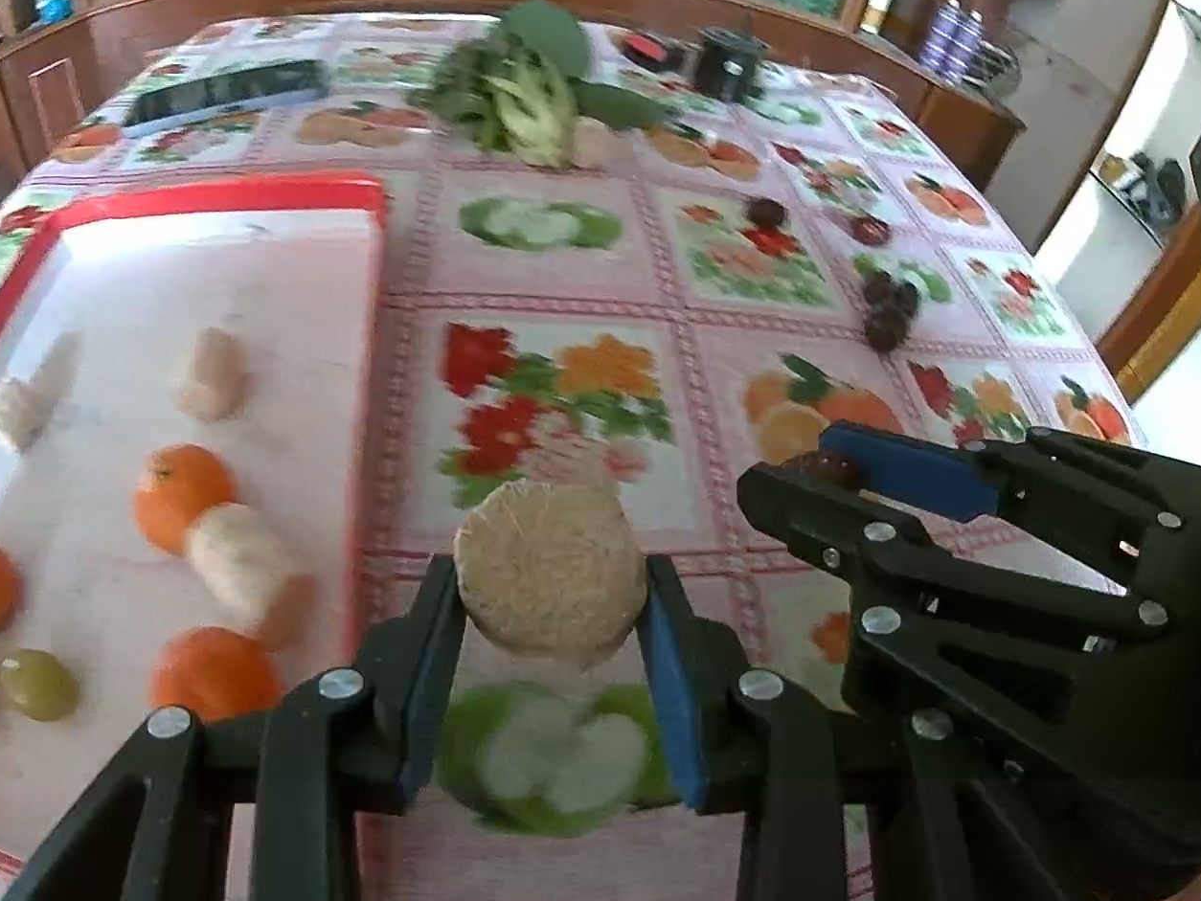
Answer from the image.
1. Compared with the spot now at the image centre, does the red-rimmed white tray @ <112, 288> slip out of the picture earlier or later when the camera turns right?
earlier
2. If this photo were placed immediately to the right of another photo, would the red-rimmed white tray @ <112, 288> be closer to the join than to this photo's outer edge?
yes
